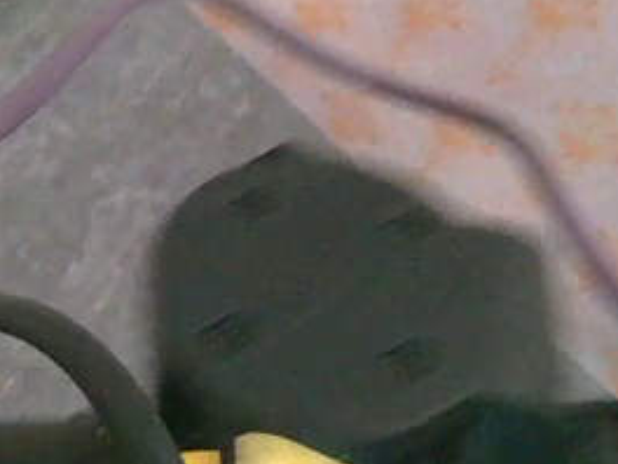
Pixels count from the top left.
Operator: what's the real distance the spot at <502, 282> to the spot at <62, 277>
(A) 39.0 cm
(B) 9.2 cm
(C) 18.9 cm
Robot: (A) 39.0 cm
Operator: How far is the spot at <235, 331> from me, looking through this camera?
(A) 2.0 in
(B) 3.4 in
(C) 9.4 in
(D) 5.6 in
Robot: (D) 5.6 in
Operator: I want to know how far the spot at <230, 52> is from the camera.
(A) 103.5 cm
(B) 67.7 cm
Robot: (B) 67.7 cm
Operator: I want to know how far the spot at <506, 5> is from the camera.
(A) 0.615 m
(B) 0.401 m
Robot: (A) 0.615 m
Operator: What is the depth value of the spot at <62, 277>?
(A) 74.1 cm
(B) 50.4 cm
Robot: (B) 50.4 cm
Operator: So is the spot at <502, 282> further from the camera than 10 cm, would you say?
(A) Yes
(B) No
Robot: (A) Yes
